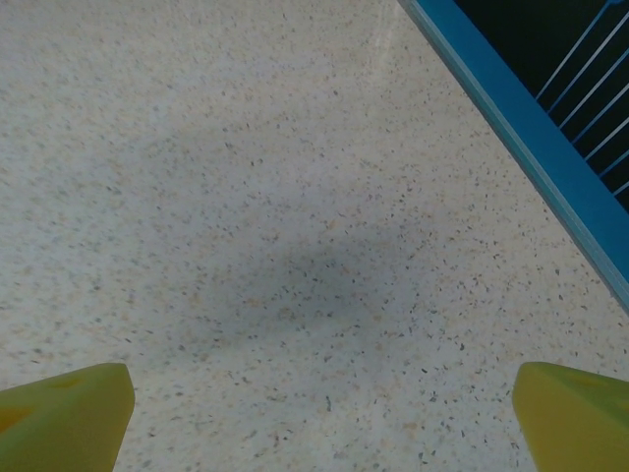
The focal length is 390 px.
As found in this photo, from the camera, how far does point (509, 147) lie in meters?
0.313

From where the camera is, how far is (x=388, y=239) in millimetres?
259

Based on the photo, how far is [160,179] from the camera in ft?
0.883

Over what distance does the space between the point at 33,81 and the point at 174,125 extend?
0.408 feet

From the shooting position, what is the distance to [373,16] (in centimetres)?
38.0

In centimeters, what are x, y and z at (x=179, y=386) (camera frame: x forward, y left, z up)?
(20.6, 7.4, -7.9)

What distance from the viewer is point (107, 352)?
0.695ft

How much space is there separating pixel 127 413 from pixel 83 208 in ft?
0.669

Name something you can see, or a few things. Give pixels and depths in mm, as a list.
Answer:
- blue side rail [521, 128]: 329 mm

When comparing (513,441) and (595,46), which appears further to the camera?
(595,46)

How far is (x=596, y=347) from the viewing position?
0.234 m

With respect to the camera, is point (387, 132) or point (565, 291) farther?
point (387, 132)

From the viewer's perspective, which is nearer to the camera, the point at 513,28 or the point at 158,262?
the point at 158,262

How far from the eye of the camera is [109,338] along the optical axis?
21.5cm

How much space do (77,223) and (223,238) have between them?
0.096 m

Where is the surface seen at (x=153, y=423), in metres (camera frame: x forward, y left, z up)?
(0.197, 0.084, -0.095)

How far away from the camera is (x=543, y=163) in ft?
1.020

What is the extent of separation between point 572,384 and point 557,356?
185 mm
